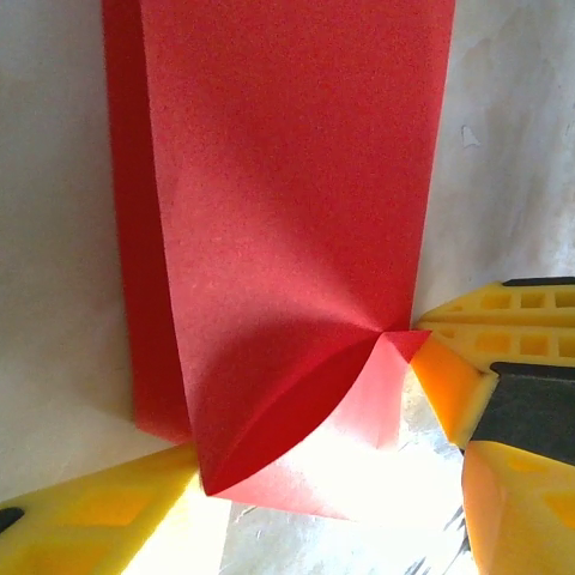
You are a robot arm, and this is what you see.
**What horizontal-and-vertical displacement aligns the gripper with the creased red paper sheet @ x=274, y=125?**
left by 1.4 cm; up by 6.1 cm

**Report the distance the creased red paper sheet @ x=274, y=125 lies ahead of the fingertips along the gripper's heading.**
about 2.4 cm

